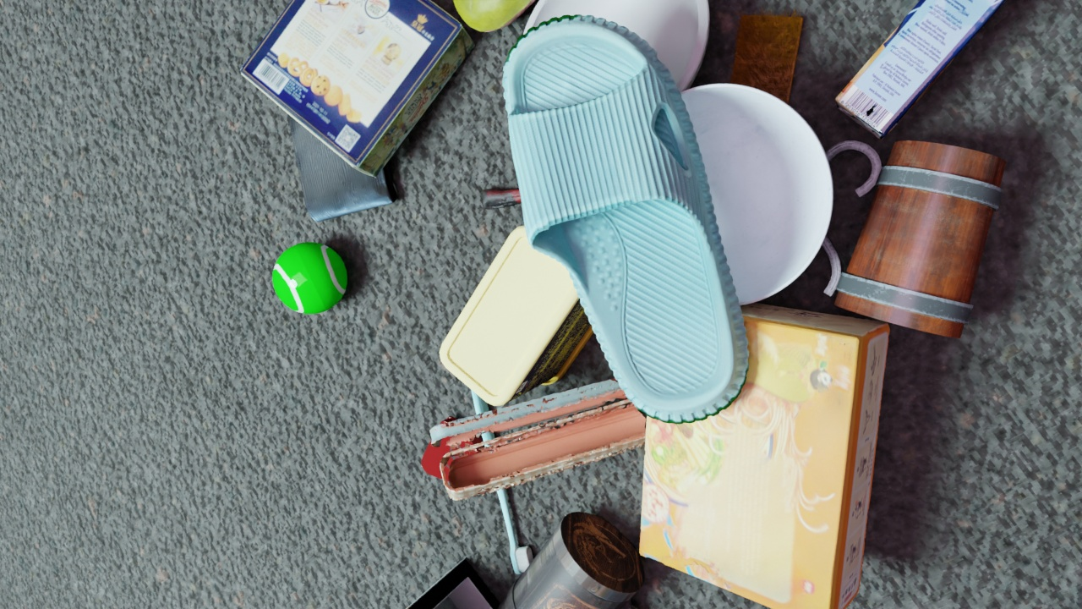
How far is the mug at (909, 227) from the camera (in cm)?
50.9
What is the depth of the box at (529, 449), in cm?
59.3
